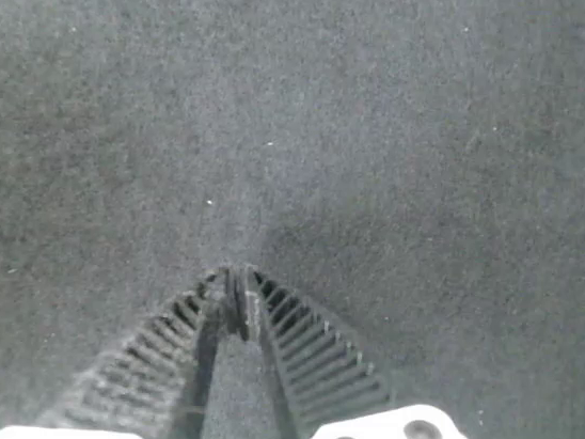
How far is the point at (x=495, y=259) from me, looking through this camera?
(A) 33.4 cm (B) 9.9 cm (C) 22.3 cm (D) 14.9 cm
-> D
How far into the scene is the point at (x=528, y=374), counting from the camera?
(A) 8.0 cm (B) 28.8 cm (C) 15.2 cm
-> C
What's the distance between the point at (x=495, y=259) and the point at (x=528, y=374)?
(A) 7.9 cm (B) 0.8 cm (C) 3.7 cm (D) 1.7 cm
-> C
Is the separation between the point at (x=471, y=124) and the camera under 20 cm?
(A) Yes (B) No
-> A
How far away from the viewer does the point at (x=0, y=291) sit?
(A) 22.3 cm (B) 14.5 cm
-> B
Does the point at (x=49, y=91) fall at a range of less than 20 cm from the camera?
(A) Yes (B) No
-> A
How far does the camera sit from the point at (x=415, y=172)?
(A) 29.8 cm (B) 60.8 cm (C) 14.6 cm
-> C
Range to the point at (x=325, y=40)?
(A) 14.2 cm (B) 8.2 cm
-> A
